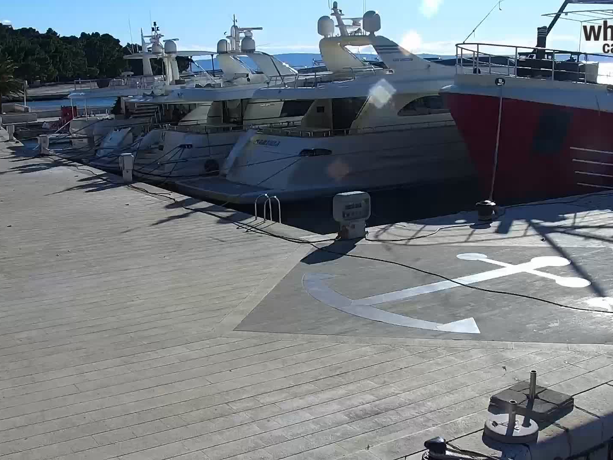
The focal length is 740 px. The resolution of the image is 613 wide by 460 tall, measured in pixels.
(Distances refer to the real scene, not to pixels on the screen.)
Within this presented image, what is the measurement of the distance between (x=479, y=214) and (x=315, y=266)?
3708mm

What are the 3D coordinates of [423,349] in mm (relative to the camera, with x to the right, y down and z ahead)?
(1054, 1071, 6721)

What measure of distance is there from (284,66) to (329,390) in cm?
2551

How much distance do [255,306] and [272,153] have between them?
13.5 m

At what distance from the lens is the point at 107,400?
18.9 feet

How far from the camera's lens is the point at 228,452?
494 centimetres

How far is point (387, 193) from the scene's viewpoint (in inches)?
855

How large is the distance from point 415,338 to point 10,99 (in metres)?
56.8

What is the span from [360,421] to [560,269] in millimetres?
4775

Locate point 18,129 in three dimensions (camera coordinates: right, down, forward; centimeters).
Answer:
(-1580, -553, 4048)

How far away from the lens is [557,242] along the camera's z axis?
10.5m

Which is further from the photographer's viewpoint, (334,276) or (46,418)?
(334,276)

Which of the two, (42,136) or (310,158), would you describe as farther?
(42,136)

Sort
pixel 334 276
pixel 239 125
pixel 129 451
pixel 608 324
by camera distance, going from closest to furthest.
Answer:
1. pixel 129 451
2. pixel 608 324
3. pixel 334 276
4. pixel 239 125

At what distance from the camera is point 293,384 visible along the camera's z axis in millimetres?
5999

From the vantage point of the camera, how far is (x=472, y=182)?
23643 millimetres

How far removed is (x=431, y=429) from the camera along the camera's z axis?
5133mm

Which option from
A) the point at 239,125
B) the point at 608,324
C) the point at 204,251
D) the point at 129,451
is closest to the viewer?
the point at 129,451

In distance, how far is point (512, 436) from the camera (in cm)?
475

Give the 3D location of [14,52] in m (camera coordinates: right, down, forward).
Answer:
(-30.09, -18.28, 75.94)

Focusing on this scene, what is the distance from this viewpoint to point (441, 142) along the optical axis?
23.3 m

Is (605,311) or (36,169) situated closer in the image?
(605,311)

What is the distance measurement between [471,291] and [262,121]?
2007 cm
